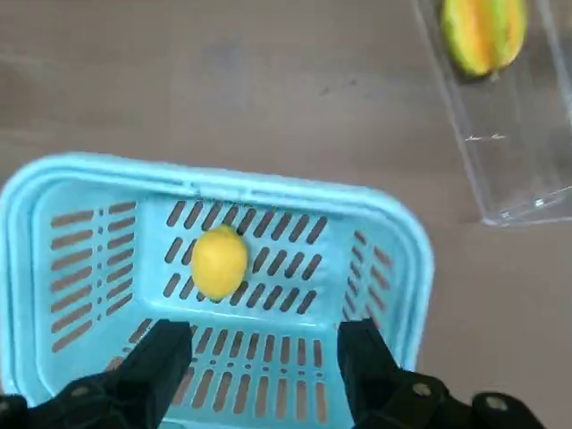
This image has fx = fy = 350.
Operator: How wide do my fingers need to spread to hold the yellow fruit at pixel (220, 263)?
Robot: 0.070 m
